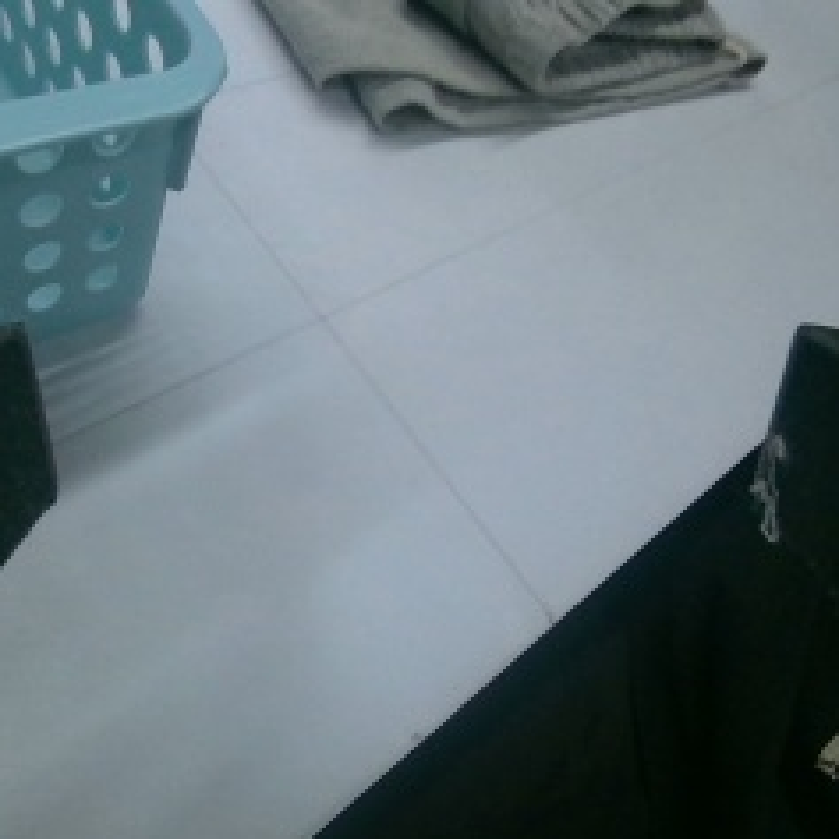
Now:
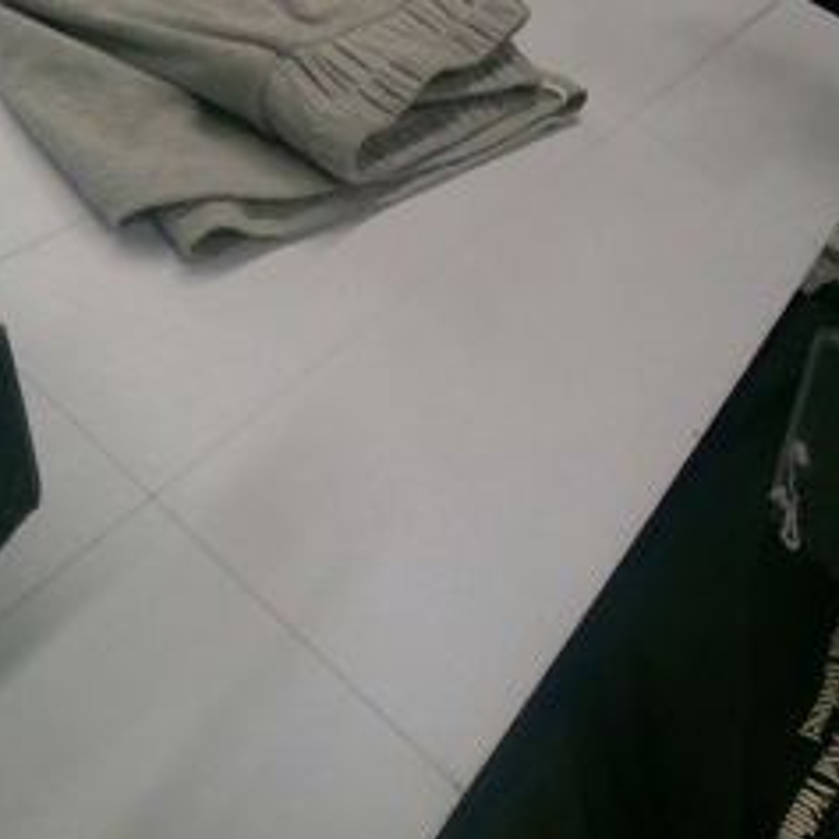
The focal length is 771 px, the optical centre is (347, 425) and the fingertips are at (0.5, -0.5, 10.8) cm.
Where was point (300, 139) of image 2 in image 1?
[498, 40]
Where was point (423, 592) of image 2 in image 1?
[542, 454]
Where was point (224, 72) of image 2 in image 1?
out of view
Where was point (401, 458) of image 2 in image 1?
[539, 340]
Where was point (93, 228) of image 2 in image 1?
[297, 84]
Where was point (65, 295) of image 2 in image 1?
[267, 134]
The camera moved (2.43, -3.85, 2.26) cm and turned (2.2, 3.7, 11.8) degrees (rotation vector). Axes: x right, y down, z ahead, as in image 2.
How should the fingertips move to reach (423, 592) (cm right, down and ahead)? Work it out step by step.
Same point in image 1: (542, 454)
Lens distortion: small
With the camera's turn undone = (542, 454) rotated by (-2.2, -3.7, -11.8) degrees = (495, 448)
Parallax in y = 448 - 592 = -144 px
Pixels from centre = 448 - 425 = 23 px
Depth = (focal length × move down - pixels from centre × move ahead) / parallax = (771 × (-3.85) - 23 × 2.26) / (-144) = (-2968.35 - 51.98) / (-144) = -3020.33 / (-144) = 21.0 cm
Right of the camera = (x - centre x) × depth / focal length = (423 - 347) × 21.0 / 771 = 2.1 cm
Down from the camera = (y - centre y) × depth / focal length = (592 - 425) × 21.0 / 771 = 4.5 cm
Offset = (right, down, depth) - fingertips = (2.1, 4.5, 21.0) - (0.5, -0.5, 10.8) = (1.6, 5.0, 10.2) cm
Between the fingers? no
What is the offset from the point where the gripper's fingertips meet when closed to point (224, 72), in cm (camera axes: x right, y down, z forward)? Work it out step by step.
Same point in image 1: out of view, so can't triangulate
Depth ≈ 26.6 cm
Right of the camera = (x - centre x) × depth / focal length = (224 - 347) × 26.6 / 771 = -4.2 cm
Down from the camera = (y - centre y) × depth / focal length = (72 - 425) × 26.6 / 771 = -12.2 cm
Offset = (right, down, depth) - fingertips = (-4.2, -12.2, 26.6) - (0.5, -0.5, 10.8) = (-4.7, -11.7, 15.8) cm
Between the fingers? no
